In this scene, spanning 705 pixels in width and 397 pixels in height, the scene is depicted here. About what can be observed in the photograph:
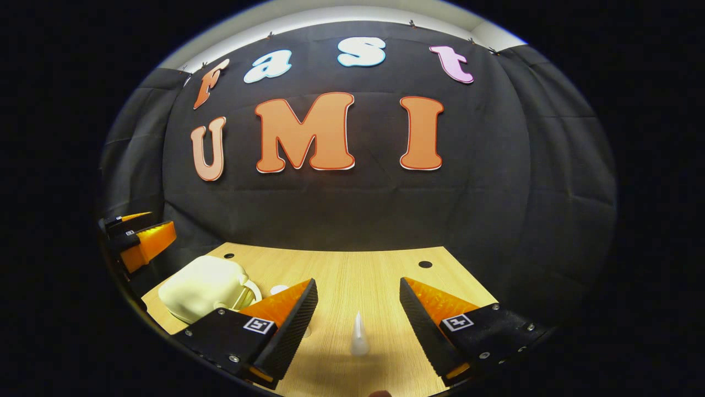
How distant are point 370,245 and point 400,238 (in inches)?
4.93

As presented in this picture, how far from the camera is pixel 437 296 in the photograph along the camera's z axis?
0.338 ft

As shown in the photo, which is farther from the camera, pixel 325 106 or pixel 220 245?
pixel 220 245

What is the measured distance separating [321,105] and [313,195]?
37.3 centimetres

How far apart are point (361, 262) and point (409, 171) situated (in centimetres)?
41.3

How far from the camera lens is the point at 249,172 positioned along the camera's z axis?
0.602 m

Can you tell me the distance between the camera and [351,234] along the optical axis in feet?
2.242

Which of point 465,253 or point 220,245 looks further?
point 220,245

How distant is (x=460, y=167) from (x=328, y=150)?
1.634 feet

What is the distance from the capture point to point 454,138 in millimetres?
542

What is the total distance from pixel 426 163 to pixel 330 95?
438mm

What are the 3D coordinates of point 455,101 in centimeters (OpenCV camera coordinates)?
(39.8, -45.0, 49.2)

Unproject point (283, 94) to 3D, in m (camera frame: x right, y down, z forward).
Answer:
(-0.260, -0.458, 0.502)

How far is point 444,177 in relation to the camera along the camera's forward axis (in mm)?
593

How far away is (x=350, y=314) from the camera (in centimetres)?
36.9

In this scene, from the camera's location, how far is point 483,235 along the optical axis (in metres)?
0.603

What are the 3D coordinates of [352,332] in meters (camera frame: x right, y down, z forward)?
(-0.001, 0.339, 0.307)

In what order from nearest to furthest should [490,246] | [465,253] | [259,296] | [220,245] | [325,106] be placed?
[259,296] < [325,106] < [490,246] < [465,253] < [220,245]

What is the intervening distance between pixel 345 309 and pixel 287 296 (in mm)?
369

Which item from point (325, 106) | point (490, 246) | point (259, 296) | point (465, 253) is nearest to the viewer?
point (259, 296)

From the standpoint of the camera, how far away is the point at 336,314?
0.372 metres

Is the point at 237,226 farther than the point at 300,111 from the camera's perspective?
Yes

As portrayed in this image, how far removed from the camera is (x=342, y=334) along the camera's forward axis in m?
0.299
